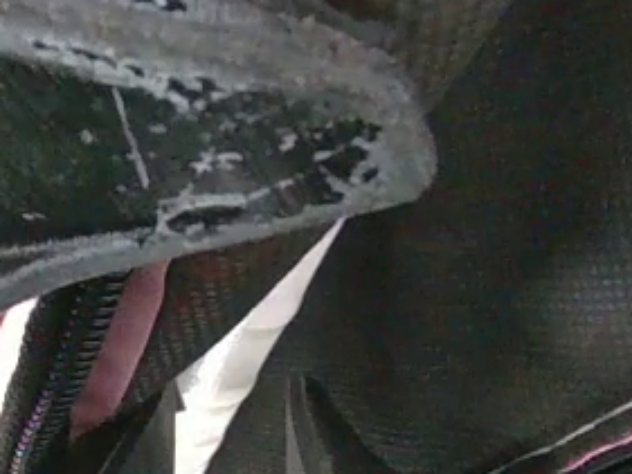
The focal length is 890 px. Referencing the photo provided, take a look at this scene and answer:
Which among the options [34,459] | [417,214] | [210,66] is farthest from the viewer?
[417,214]

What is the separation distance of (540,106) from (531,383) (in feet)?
0.123

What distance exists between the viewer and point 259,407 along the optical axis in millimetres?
186

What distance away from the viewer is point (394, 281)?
0.145m

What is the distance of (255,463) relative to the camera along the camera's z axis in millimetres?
191

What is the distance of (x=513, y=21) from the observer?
0.119 m

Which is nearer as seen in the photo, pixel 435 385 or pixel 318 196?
pixel 318 196

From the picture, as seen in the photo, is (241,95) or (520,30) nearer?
(241,95)

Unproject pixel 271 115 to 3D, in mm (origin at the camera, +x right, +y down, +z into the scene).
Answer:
(-3, -7, 51)

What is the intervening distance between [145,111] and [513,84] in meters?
0.080

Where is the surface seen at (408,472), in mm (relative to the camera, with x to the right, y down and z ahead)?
(16, 40, 150)

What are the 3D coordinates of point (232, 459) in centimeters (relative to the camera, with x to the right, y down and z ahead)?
(-1.9, 5.1, 19.9)

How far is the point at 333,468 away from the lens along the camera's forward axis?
99 mm

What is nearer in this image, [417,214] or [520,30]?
[520,30]

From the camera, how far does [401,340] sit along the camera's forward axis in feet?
0.481

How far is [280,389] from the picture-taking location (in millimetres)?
178

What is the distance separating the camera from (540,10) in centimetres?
11.5

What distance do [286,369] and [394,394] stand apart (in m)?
0.032

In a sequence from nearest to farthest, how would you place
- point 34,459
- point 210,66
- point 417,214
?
point 210,66 → point 34,459 → point 417,214

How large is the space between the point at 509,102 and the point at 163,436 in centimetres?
7.0

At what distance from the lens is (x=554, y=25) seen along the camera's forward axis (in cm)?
11.4

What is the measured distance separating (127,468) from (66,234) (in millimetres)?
51
